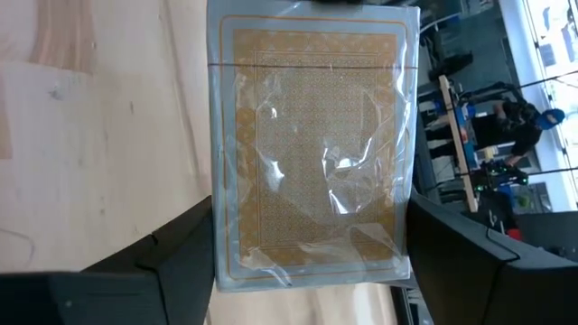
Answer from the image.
- What is the true 3D distance from pixel column 553, row 70 to pixel column 34, row 231?
- ~491.6 cm
- Find the depth of pixel column 411, row 81.
- ~9.1 cm
- From where this photo was taken, how far away is pixel column 181, row 33?
- ~23.0 cm
- Give me the depth of pixel column 347, row 262.
- ~9.5 cm
- What distance is pixel column 34, row 231 from the camera at?
- ~13.4 cm
